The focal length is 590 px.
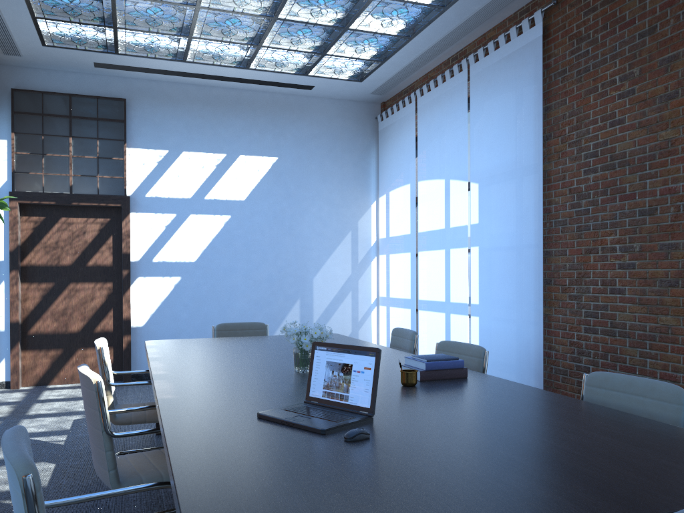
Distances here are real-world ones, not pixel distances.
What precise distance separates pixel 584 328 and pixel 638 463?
11.2 feet

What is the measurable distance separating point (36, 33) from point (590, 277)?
242 inches

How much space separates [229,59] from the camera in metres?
7.20

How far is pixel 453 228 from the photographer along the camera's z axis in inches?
269

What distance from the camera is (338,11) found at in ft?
19.3

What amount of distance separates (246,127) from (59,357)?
3.94 metres

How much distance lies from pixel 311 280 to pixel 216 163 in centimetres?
212

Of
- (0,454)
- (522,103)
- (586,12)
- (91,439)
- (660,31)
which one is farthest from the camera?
(522,103)

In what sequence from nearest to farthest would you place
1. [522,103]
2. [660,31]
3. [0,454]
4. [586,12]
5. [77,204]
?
[660,31] < [0,454] < [586,12] < [522,103] < [77,204]

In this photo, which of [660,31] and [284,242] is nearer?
[660,31]

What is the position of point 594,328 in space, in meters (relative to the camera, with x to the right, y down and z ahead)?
(2.08, 0.40, 4.87)

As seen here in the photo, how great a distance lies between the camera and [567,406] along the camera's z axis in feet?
8.36

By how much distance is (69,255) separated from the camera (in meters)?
7.61

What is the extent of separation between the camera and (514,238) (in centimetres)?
575

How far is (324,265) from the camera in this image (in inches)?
343

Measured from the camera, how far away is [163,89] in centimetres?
794

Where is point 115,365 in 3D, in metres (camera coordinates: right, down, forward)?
(-2.98, 1.13, 7.81)

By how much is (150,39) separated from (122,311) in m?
3.42

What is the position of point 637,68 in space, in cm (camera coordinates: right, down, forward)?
(222, -159, 444)

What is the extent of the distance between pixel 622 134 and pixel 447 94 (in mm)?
2746

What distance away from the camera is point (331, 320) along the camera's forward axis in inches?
345

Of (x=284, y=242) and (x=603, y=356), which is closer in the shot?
(x=603, y=356)

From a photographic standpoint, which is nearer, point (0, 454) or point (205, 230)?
point (0, 454)
